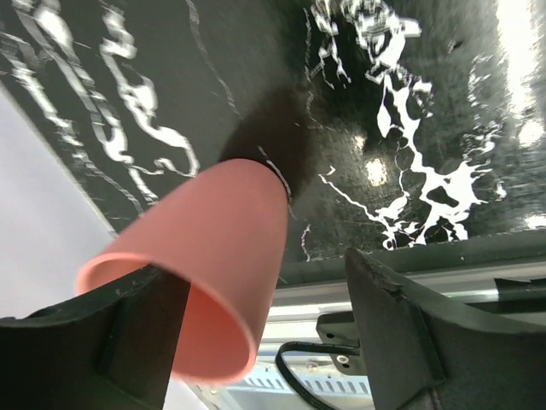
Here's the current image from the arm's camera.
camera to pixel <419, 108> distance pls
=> approx. 0.160 m
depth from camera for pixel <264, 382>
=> approx. 0.349 m
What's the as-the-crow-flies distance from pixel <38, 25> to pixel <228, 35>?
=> approx. 0.119 m
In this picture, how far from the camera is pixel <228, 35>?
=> approx. 0.165 m
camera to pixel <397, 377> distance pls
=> approx. 0.091 m
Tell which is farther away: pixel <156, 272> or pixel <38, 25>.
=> pixel <38, 25>
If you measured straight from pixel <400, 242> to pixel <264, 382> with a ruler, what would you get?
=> approx. 0.234 m
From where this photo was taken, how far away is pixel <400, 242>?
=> approx. 0.206 m
